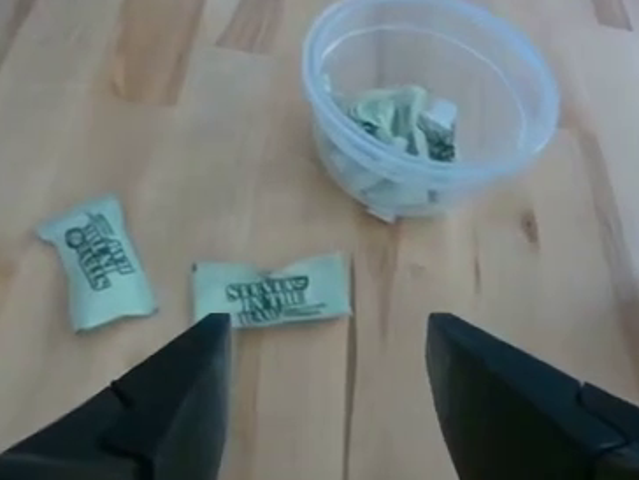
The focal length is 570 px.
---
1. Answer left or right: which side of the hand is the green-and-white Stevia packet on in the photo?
Left.
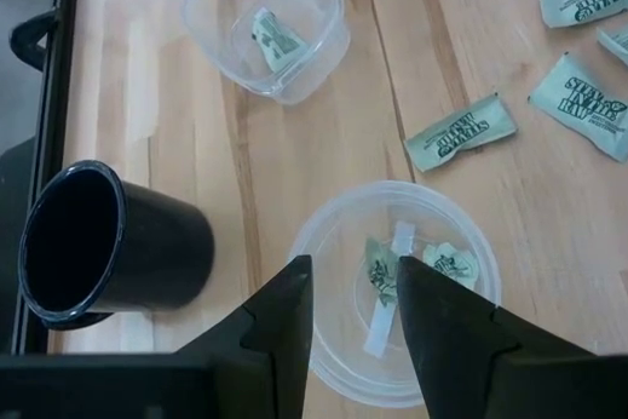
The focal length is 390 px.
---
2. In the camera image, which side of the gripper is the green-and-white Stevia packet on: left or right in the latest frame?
Right.
